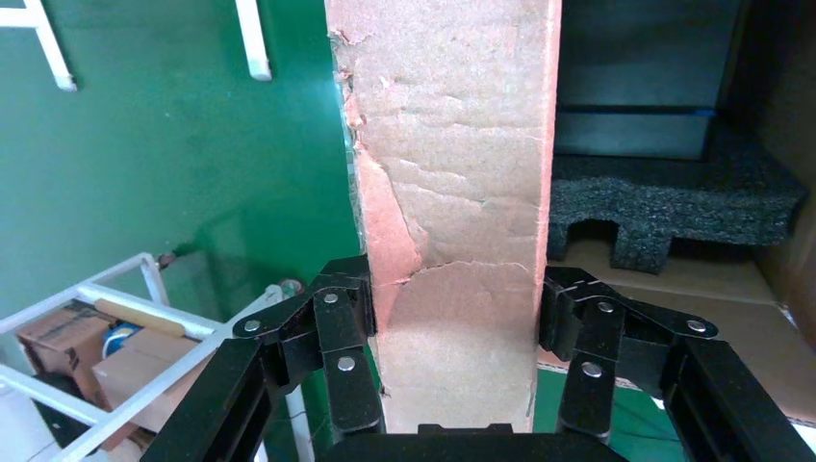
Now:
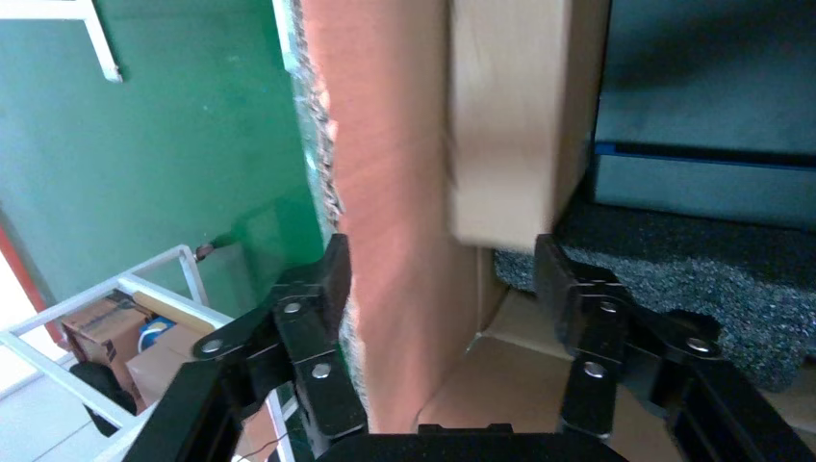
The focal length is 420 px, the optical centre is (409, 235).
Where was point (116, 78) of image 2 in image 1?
[70, 86]
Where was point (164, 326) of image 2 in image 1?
[130, 331]
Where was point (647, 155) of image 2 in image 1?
[565, 113]
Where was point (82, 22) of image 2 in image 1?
[33, 30]
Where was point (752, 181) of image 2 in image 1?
[635, 126]
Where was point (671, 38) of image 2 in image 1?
[575, 26]
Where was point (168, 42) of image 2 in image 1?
[129, 51]
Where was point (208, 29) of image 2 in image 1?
[171, 38]
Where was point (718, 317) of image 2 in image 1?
[616, 219]
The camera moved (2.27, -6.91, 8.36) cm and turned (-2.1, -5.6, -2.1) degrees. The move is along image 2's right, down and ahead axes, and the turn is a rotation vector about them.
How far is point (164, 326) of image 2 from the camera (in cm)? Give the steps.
Same point in image 1: (130, 331)
Lens distortion: small
Corrected for the turn = (130, 331) rotated by (2.1, 5.6, 2.1) degrees = (185, 301)
Disparity in y = 301 - 326 = -25 px
Pixels from centre = 301 - 235 = 66 px
Depth = (focal length * move down - pixels from centre * move ahead) / disparity = (420 * (-6.91) - 66 * 8.36) / (-25) = (-2902.2 - 551.76) / (-25) = -3453.96 / (-25) = 138.2 cm
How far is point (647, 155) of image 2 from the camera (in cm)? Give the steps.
Same point in image 1: (565, 113)
Lens distortion: small
Corrected for the turn = (565, 113) rotated by (2.1, 5.6, 2.1) degrees = (621, 97)
Disparity in y = 97 - 155 = -58 px
Pixels from centre = 97 - 235 = -138 px
Depth = (focal length * move down - pixels from centre * move ahead) / disparity = (420 * (-6.91) - (-138) * 8.36) / (-58) = (-2902.2 - (-1153.68)) / (-58) = -1748.52 / (-58) = 30.1 cm
